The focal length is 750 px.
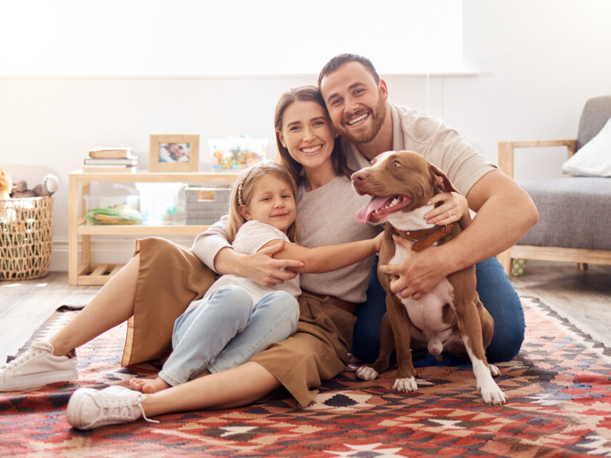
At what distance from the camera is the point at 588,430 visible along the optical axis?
58.1 inches

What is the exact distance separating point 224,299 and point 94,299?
446 mm

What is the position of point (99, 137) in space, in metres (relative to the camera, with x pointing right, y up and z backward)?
(-1.07, 0.47, -3.94)

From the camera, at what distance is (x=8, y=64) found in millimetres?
3938

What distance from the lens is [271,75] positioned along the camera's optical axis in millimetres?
3943

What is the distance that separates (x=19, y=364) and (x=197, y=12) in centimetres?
269

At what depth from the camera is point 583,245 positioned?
3.16 meters

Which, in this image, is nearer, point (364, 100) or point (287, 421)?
point (287, 421)

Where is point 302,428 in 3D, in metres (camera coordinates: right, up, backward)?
(-0.01, -0.41, -1.53)

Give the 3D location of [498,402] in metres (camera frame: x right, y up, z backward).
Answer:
(0.43, -0.39, -1.68)

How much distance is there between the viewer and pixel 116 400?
1.52m

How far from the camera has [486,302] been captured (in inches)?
80.0

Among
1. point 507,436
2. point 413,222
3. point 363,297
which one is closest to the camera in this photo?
point 507,436

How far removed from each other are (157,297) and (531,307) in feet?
5.26

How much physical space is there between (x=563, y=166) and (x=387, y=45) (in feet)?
3.78

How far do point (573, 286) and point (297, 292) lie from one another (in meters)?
1.88

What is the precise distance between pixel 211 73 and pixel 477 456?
9.77ft

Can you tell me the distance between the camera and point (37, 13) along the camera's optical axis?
3.97m

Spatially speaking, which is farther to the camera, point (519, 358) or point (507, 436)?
point (519, 358)

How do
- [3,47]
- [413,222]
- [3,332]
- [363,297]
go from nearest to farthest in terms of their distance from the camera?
1. [413,222]
2. [363,297]
3. [3,332]
4. [3,47]

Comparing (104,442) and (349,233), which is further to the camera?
(349,233)

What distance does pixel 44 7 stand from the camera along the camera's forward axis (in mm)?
3977

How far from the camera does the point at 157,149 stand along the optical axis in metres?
3.62
